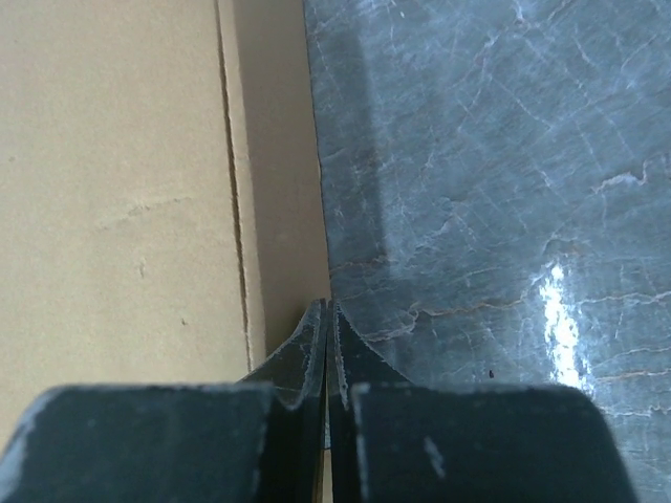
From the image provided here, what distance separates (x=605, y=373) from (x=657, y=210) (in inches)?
2.32

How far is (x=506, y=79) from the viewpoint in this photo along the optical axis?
6.00 inches

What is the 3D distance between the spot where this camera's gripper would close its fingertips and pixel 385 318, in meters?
0.034

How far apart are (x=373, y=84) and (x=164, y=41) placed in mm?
82

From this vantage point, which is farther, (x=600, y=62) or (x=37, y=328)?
(x=37, y=328)

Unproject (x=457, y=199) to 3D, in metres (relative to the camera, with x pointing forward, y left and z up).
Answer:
(0.160, -0.048, 0.021)

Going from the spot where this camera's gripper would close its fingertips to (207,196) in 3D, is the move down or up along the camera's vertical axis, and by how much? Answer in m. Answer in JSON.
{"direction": "up", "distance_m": 0.038}

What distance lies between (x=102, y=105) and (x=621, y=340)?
0.657ft

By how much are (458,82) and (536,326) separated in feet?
0.320

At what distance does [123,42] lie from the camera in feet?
0.459

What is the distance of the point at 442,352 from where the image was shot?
164 mm

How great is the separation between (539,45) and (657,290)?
9.6 cm

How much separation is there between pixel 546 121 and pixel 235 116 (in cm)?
11.0

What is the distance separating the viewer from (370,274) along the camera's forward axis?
17.4 cm

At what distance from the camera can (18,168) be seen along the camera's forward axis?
0.161 meters

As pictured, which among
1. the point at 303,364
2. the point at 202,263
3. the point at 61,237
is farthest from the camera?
the point at 61,237

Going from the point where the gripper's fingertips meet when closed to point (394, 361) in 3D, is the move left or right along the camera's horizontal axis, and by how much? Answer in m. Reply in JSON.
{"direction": "right", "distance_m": 0.027}

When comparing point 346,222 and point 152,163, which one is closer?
point 152,163

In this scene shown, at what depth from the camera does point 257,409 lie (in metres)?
0.033

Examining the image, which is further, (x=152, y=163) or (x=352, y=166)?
(x=352, y=166)

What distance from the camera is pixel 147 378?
142 millimetres

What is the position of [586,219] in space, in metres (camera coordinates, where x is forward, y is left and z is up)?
(0.144, -0.090, 0.012)

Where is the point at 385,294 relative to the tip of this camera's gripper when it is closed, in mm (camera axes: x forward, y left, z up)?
(23, -23, 3)

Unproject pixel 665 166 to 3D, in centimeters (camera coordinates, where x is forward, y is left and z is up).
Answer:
(13.5, -11.0, 2.9)

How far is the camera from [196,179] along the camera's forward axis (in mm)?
131

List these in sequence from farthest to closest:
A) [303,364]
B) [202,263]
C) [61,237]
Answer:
1. [61,237]
2. [202,263]
3. [303,364]

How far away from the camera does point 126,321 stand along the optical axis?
0.144 metres
